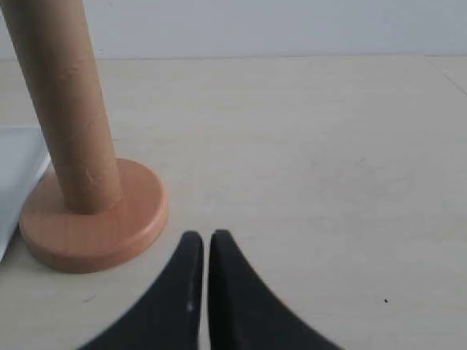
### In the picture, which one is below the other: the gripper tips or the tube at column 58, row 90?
The gripper tips.

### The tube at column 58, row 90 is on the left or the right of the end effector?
Left.

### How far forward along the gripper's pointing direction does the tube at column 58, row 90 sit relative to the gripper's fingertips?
6.6in.

